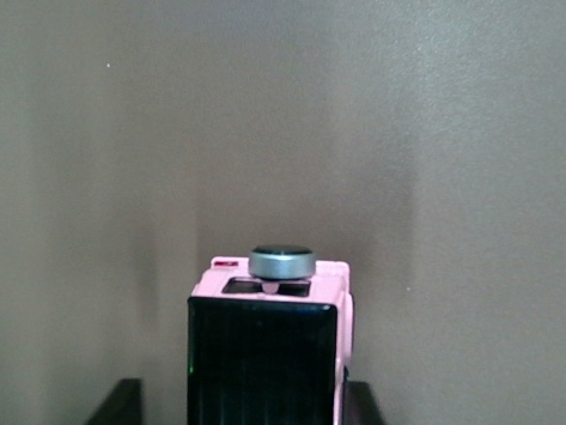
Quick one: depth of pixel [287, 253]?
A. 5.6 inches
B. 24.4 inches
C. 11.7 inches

A. 5.6 inches

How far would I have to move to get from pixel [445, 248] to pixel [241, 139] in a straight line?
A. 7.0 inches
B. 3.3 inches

B. 3.3 inches

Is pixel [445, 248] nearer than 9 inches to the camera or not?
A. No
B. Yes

B. Yes

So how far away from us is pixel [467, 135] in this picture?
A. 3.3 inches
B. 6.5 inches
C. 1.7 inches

B. 6.5 inches

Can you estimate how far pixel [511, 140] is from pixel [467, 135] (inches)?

0.6 inches

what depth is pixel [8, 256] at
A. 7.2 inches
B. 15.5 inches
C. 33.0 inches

A. 7.2 inches

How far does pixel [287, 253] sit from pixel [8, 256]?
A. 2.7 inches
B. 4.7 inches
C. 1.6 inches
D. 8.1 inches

B. 4.7 inches

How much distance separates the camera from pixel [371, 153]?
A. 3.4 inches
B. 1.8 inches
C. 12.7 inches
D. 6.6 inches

D. 6.6 inches

